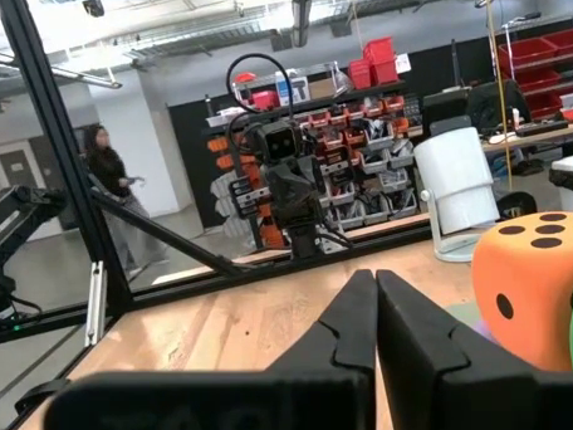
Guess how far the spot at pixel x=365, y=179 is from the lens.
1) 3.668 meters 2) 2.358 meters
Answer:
2
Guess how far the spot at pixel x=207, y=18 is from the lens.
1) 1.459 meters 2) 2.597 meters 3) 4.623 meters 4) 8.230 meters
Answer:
3
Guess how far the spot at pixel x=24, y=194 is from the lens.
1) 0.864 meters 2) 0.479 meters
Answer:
1
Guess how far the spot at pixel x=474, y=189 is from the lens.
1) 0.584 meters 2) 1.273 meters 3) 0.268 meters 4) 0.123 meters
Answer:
1
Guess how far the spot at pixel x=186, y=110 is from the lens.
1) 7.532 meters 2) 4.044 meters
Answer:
2
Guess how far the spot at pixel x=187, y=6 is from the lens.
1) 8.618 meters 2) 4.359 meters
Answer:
2
